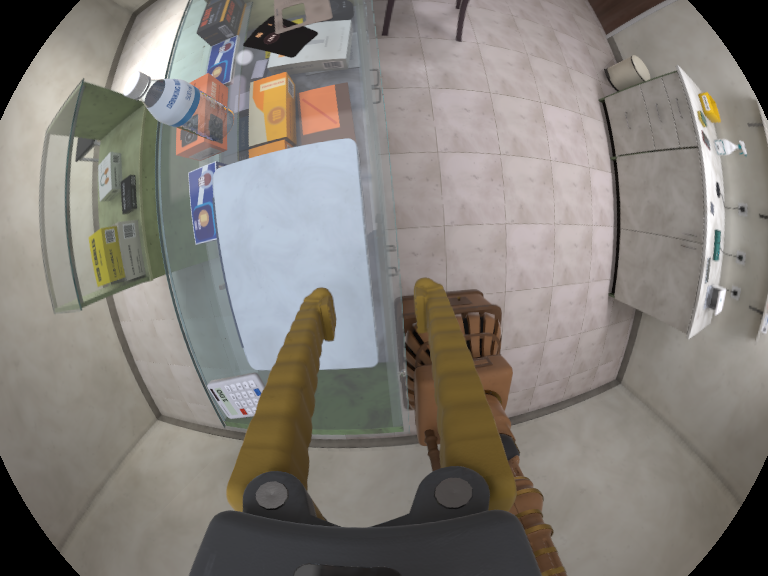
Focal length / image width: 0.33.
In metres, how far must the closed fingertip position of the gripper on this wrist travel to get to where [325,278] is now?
0.149

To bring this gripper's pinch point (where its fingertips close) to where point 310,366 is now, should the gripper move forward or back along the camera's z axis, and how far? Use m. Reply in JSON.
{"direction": "back", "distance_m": 0.104}

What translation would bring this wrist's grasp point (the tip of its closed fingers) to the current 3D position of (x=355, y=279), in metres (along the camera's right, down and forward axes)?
(-0.032, -0.028, 0.126)

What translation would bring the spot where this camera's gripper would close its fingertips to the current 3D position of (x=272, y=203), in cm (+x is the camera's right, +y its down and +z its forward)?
(-15.2, -13.8, 9.3)

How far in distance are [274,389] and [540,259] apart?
5.533 ft

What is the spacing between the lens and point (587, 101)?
1071mm

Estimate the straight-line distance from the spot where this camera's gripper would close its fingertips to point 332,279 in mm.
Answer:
144

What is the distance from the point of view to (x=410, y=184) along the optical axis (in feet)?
4.190

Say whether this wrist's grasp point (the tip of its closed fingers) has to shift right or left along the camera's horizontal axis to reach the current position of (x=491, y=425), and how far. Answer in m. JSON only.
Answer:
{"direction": "right", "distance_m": 0.044}

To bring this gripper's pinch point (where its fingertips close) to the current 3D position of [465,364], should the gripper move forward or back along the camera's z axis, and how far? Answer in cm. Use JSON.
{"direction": "back", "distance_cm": 12.9}

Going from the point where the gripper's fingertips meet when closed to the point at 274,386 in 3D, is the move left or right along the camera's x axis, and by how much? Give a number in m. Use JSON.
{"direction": "left", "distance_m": 0.039}

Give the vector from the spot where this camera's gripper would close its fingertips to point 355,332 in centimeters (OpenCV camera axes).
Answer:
(-3.5, 5.2, 14.8)

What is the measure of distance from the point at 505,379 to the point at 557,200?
123.1 centimetres

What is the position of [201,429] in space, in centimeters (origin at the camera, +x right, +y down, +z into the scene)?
(-175.2, 135.8, 170.6)

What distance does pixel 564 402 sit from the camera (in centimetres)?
171.9

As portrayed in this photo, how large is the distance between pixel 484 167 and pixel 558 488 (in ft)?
6.840

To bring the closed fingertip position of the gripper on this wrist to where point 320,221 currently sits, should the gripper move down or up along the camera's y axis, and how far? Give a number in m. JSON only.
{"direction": "up", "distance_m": 0.108}

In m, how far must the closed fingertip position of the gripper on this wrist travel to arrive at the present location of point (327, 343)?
0.187

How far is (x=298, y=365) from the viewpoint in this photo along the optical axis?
4.55 inches

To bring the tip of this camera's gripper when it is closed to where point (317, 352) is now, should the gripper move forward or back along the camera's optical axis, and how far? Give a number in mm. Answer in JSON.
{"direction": "back", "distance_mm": 76}
